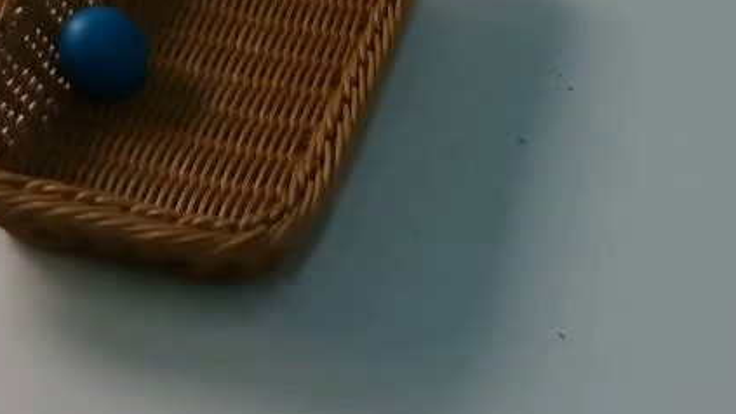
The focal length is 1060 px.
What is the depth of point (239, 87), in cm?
54.5
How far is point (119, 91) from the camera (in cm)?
52.4
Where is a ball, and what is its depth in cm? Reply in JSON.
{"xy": [105, 51], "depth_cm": 50.8}
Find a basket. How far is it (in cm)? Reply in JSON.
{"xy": [91, 206], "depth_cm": 41.7}
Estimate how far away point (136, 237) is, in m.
0.41
